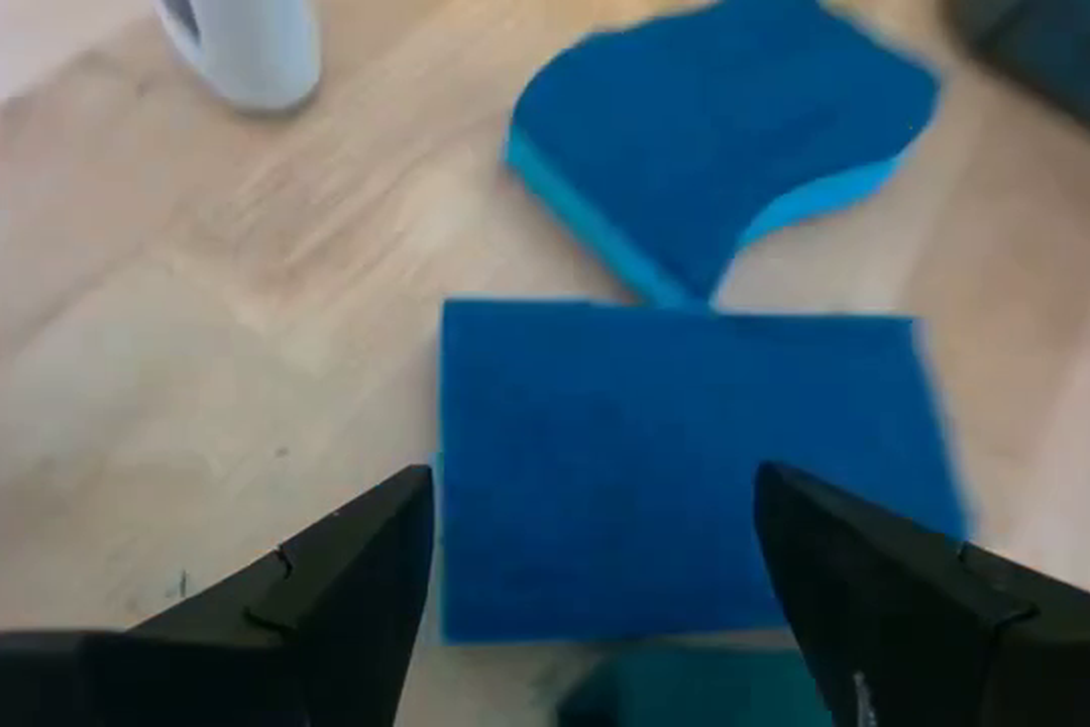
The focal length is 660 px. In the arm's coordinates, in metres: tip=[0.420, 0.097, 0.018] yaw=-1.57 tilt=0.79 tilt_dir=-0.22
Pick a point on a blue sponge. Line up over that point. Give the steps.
Blue sponge: pixel (620, 410)
Spot straight below the gripper: (575, 496)
Error right in the picture ≈ 0.009 m
Error up in the picture ≈ 0.017 m
Picture right, in the arm's axes = (cos(yaw), sin(yaw)) = (cos(-1.57), sin(-1.57)) = (0.001, -1.000)
Picture up, in the arm's axes = (-sin(yaw), cos(yaw)) = (1.000, 0.001)
Move = error right · picture right + error up · picture up = 0.009 · (0.001, -1.000) + 0.017 · (1.000, 0.001) = (0.017, -0.009) m
New position = tip + move = (0.420, 0.097) + (0.017, -0.009) = (0.437, 0.088) m
Distance to move = √(0.017² + (-0.009)²) = 0.019 m
Lined up to begin with (within 0.02 m)? 0.019 < 0.02, so yes
